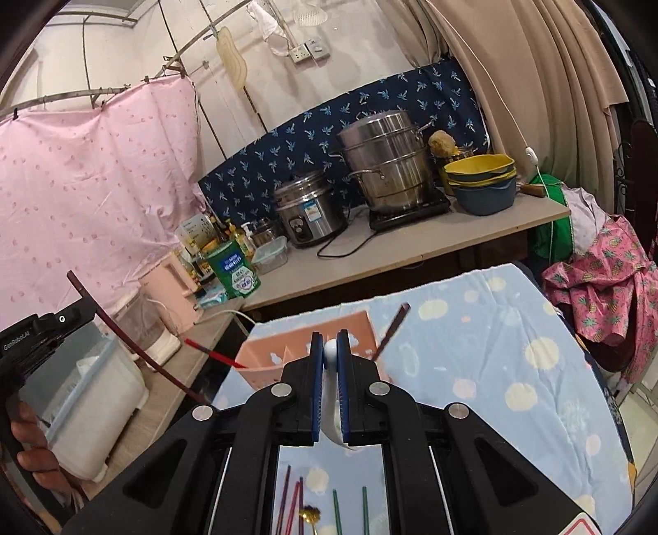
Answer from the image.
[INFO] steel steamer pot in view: yes
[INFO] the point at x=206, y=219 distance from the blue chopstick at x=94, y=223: no blue chopstick in view
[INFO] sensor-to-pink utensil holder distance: 36 centimeters
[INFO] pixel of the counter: x=411, y=243
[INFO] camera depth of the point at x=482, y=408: 26 centimeters
